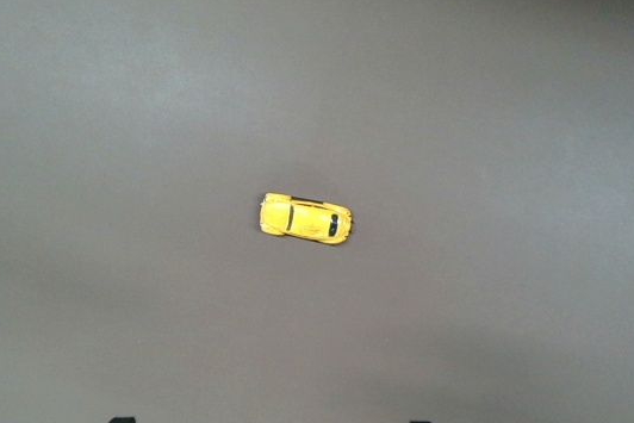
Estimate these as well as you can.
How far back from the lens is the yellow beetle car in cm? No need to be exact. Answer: 52
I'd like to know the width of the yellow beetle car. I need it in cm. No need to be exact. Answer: 5
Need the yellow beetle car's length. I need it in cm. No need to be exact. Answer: 11
